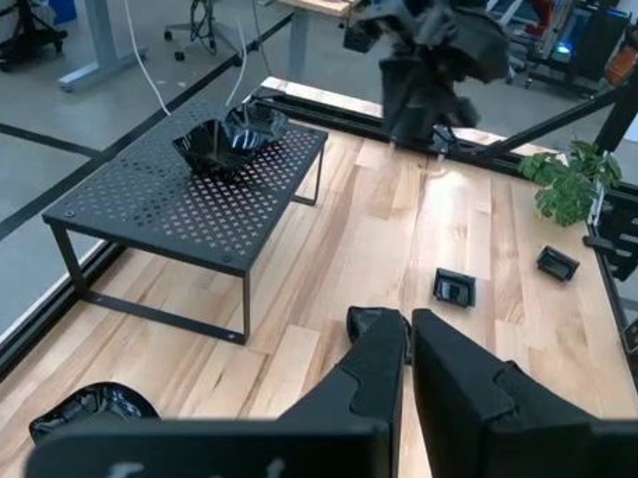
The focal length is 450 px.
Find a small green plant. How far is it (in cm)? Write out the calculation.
Location: (570, 179)
Edge pixels: (536, 196), (618, 163)
Size in the image = √((618 - 536)² + (196 - 163)²) = 88 px
Actual size ≈ 16.6 cm
Depth = focal length · actual size / size in the image = 450 · 16.6 / 88 = 84.9 cm
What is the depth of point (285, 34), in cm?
343.6
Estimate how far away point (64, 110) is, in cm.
231.4
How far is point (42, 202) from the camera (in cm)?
181.4
